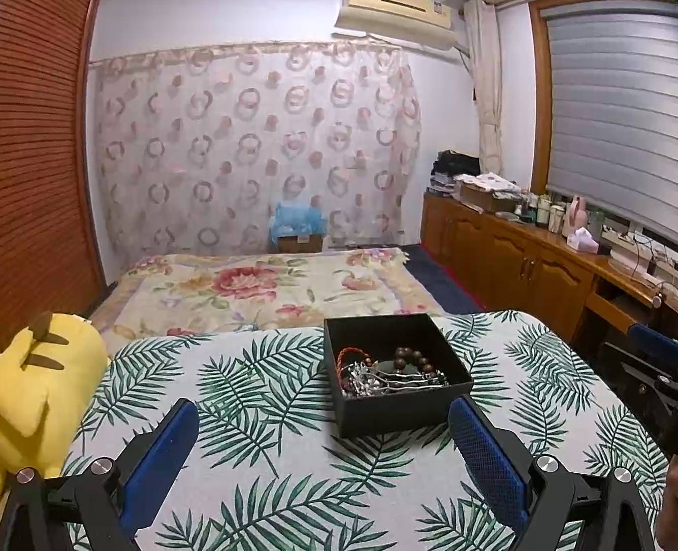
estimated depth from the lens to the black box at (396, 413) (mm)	256
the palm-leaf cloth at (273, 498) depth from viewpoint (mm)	199
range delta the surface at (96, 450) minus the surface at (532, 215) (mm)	-1450
